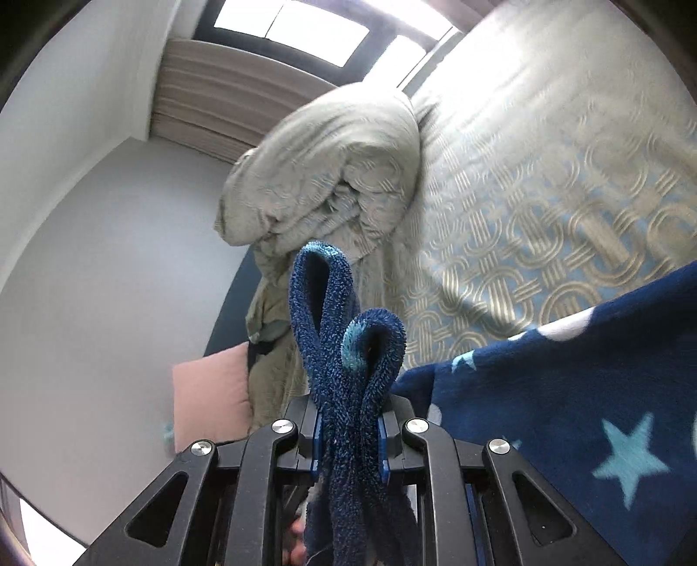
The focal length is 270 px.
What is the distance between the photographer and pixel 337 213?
595mm

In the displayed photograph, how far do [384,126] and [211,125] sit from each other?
6.277 ft

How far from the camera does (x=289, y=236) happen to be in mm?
712

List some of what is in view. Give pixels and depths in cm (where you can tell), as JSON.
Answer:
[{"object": "pants", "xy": [348, 349]}, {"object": "cloth", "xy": [589, 392]}, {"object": "pink pillow", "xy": [209, 396], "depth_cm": 91.3}]

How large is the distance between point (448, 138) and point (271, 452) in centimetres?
60.8

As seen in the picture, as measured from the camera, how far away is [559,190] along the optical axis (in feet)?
0.661

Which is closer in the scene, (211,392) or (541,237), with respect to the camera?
(541,237)

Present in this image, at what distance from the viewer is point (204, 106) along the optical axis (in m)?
1.420

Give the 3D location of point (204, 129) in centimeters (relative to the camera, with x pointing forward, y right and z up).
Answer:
(159.9, -117.9, 141.1)

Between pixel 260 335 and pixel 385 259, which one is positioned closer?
pixel 385 259

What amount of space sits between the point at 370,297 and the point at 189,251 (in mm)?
1411

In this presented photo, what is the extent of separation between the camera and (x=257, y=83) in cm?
131.7

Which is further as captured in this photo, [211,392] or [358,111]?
[211,392]

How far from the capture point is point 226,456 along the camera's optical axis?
0.064 meters

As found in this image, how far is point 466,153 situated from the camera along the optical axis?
0.387m

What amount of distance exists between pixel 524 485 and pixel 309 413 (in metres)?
0.072

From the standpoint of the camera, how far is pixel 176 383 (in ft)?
3.103

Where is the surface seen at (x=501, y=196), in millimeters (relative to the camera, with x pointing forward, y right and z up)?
(284, 192, 138)
